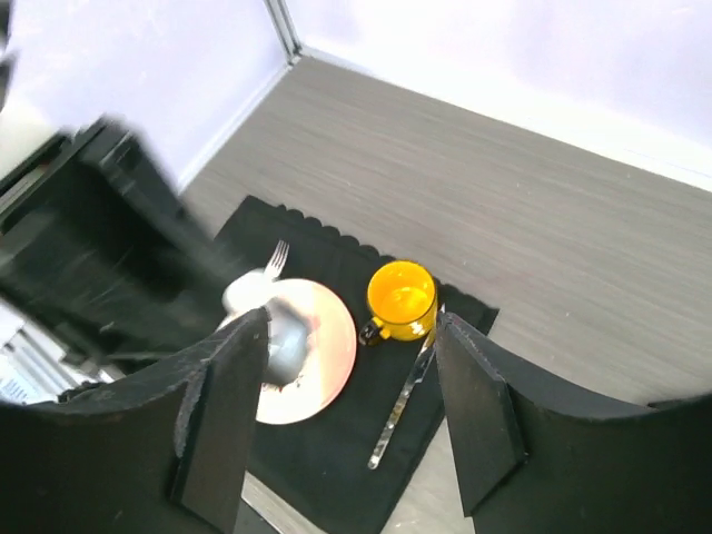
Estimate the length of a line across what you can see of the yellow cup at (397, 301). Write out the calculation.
Actual size ≈ 10.4 cm
Edge pixels: (397, 260), (397, 338)
Size in the image = 338 − 260 = 78 px
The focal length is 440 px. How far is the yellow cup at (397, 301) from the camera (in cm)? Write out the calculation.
Depth = focal length × actual size / size in the image = 440 × 10.4 / 78 = 58.7 cm
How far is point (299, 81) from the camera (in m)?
0.88
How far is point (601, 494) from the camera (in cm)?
5.4
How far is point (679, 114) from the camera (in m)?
0.59
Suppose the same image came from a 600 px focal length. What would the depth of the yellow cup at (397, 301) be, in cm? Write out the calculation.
Depth = focal length × actual size / size in the image = 600 × 10.4 / 78 = 80.0 cm
